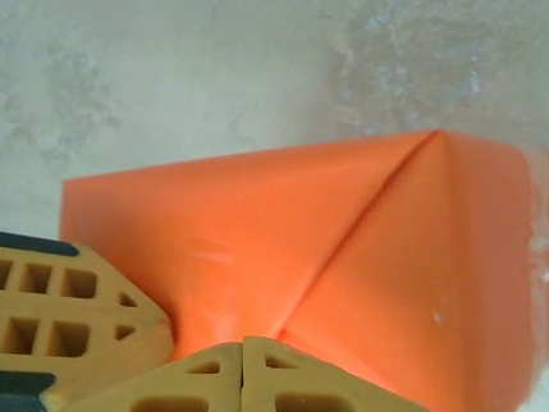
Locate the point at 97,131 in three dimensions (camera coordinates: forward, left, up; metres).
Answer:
(0.432, 0.156, 0.066)

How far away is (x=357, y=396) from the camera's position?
0.072 metres

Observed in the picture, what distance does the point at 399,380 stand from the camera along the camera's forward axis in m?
0.106

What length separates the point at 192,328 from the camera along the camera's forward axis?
5.70 inches

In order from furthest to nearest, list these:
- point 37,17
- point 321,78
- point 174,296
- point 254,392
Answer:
1. point 37,17
2. point 321,78
3. point 174,296
4. point 254,392

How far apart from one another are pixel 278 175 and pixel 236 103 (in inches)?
8.59

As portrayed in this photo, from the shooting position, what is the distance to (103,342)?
13.3cm

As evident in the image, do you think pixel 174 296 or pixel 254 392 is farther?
pixel 174 296

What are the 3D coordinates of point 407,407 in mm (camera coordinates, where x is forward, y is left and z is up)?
(70, -18, -27)

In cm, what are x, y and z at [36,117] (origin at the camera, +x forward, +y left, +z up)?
(49.9, 24.5, 9.1)

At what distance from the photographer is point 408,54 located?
0.260 m

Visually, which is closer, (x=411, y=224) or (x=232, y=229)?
(x=411, y=224)

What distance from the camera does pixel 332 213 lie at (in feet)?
0.374

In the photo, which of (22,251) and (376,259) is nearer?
(376,259)

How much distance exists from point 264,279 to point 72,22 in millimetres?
421

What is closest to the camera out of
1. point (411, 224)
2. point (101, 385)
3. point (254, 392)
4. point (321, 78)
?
point (254, 392)

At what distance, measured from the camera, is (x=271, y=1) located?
31.1 cm

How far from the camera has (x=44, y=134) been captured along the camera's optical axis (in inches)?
19.34

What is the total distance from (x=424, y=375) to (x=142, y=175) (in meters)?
0.106

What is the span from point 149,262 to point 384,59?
6.97 inches

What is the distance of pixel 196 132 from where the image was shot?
0.358 m

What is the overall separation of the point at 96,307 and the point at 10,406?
0.106 ft

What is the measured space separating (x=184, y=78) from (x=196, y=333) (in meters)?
0.257
